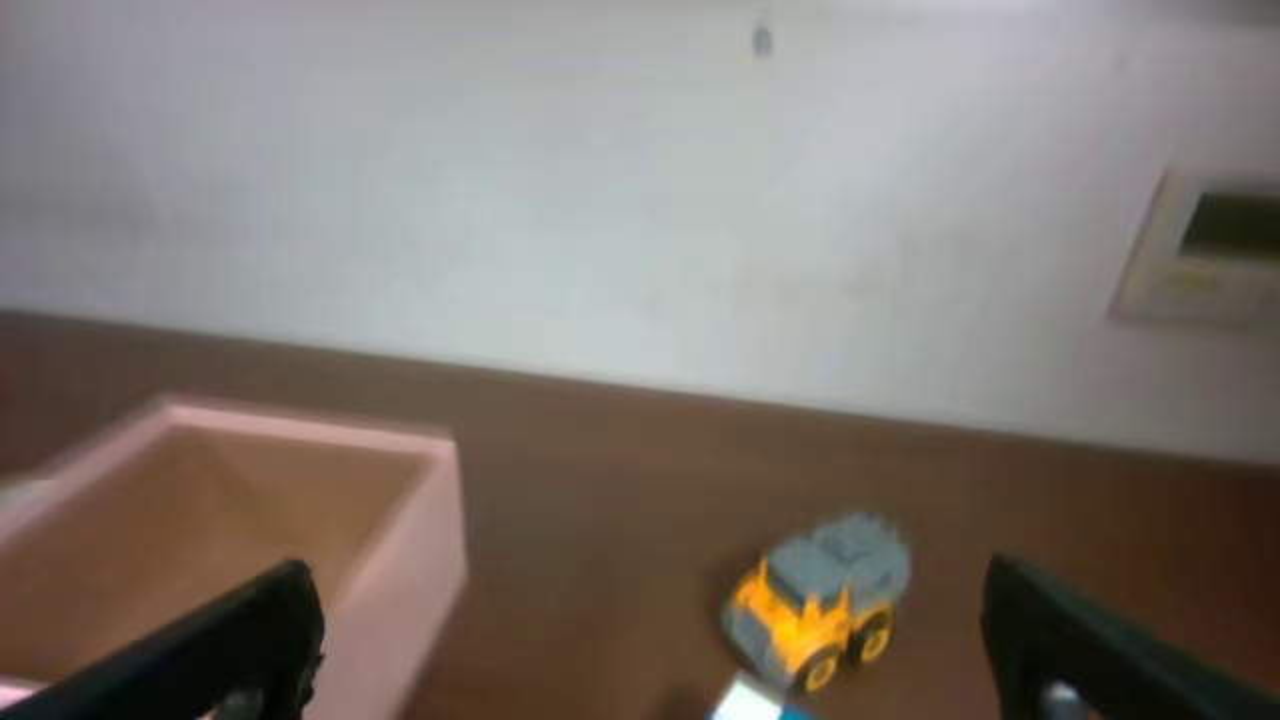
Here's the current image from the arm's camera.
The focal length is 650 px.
grip width for the yellow toy truck	106 millimeters.
camera range to the yellow toy truck	333 millimeters.
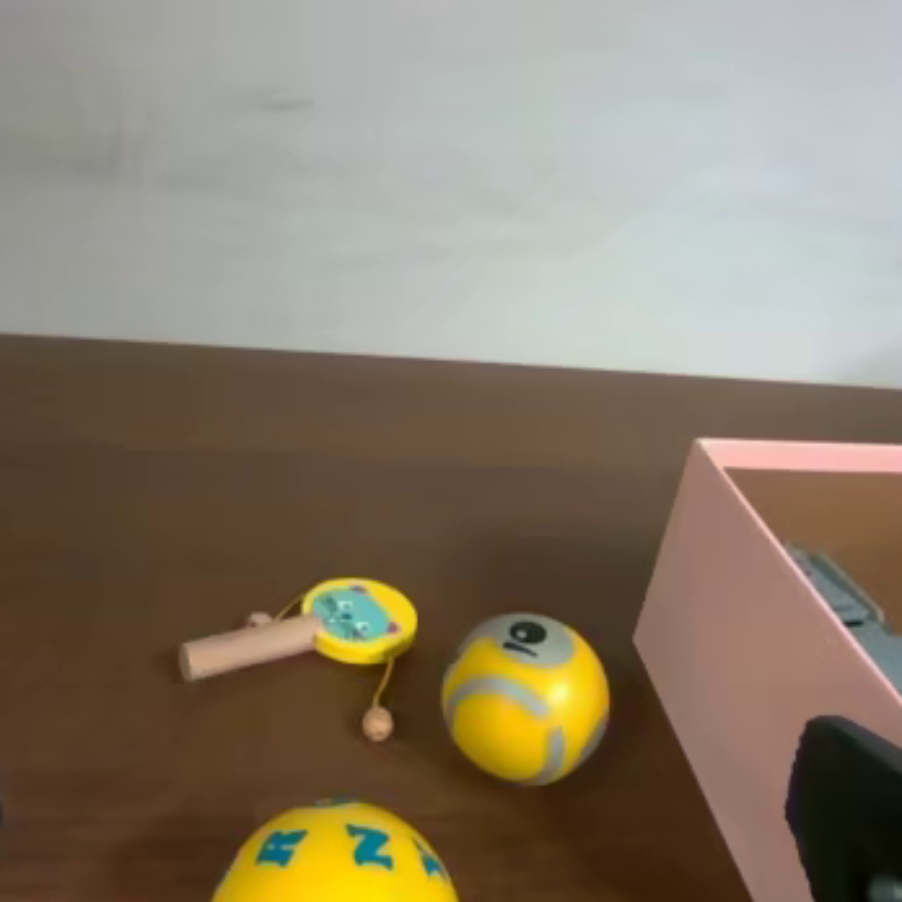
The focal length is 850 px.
grip width for the lettered ball located at column 527, row 688	54 millimeters.
camera range to the lettered ball located at column 527, row 688	273 millimeters.
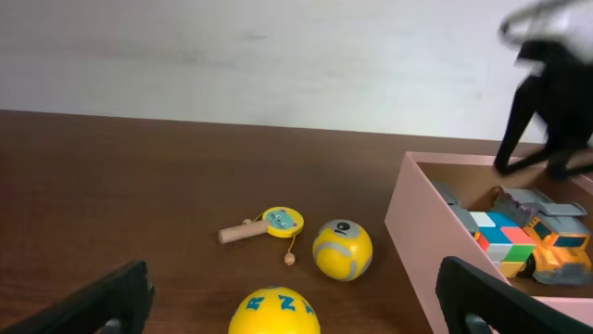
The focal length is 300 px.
grip width for the ball located at column 343, row 246	53 millimeters.
camera range to the yellow toy truck	282 millimeters.
